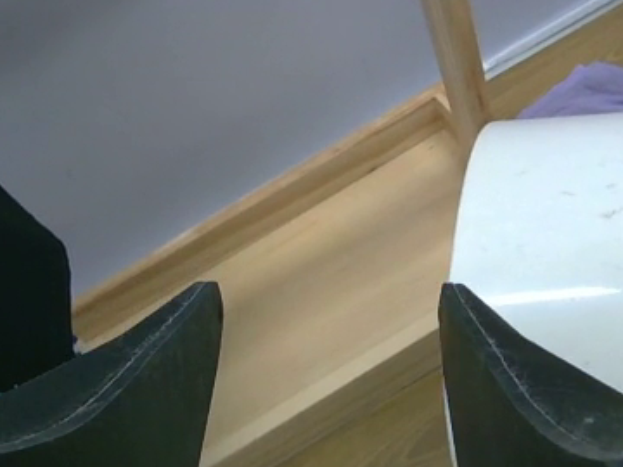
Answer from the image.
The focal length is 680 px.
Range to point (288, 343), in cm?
About 60.6 centimetres
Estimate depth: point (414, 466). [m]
About 0.506 metres
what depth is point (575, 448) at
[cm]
About 6.0 centimetres
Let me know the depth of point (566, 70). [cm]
About 68.1 centimetres
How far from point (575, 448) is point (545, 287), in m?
About 0.231 metres
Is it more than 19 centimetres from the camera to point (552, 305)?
Yes
